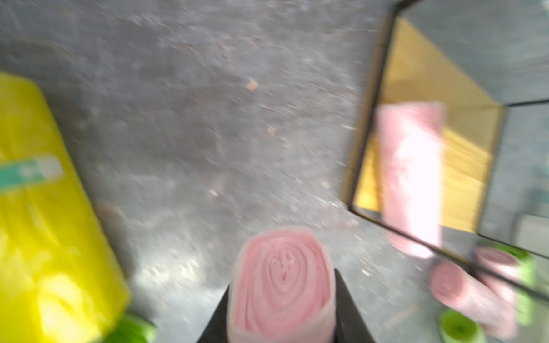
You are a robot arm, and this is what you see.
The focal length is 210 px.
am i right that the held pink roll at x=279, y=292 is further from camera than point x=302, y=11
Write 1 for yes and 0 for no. 0
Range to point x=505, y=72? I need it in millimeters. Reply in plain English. The distance from the camera to point x=505, y=72 is 340 mm.
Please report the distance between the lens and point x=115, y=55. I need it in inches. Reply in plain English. In camera coordinates, point x=115, y=55 has a depth of 5.6 in.
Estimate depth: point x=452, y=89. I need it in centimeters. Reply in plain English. Seen from the camera, point x=452, y=89 lies at a depth of 27.3 cm.
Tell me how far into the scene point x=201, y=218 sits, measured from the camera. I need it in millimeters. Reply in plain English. The distance between the lens and point x=201, y=218 is 176 mm.
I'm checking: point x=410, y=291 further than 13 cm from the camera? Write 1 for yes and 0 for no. 1
